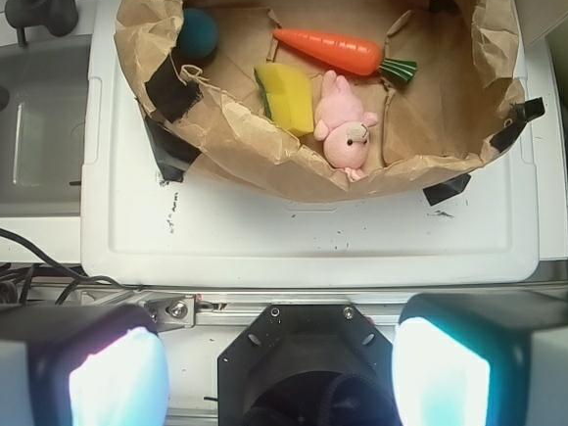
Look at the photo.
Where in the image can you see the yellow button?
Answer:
Not in the image.
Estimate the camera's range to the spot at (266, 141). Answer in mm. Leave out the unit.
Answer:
161
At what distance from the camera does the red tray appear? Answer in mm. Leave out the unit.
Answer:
Red tray not visible.
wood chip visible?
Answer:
No.
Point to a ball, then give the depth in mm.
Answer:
(198, 31), 254 mm
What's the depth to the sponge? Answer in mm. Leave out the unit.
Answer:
253
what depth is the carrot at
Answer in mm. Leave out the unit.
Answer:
269
